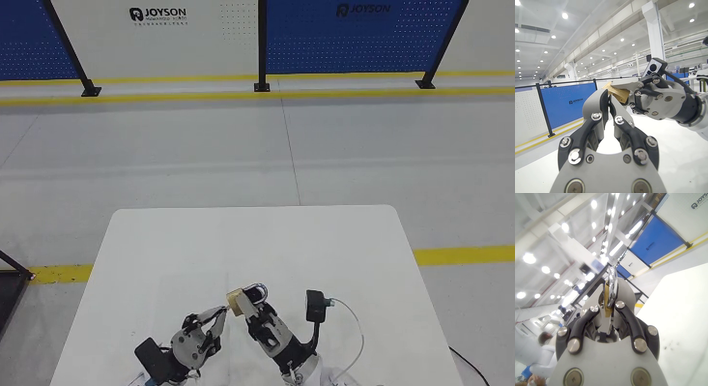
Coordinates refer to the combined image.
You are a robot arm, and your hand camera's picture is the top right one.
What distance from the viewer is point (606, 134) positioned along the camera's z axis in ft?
1.599

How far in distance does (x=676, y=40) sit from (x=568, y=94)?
6.345m

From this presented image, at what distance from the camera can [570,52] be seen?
5.648 meters

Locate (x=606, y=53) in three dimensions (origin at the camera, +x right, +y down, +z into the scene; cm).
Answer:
(-36.0, -306.4, 623.3)

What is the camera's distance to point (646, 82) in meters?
0.159

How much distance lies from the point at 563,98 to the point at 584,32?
14.298 ft

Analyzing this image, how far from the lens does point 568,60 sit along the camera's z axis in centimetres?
607.2

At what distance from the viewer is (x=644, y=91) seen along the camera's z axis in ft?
0.500

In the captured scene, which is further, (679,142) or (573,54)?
(573,54)

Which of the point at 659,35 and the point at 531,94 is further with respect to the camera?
the point at 659,35

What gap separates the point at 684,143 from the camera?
12.34 inches

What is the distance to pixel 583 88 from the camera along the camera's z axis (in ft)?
7.176

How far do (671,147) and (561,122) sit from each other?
206.7 centimetres

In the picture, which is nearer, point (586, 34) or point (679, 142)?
point (679, 142)

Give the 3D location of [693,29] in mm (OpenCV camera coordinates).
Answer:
(4418, -3619, 4223)

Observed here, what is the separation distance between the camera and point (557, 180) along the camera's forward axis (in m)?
0.049

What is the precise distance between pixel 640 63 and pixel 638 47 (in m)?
1.027
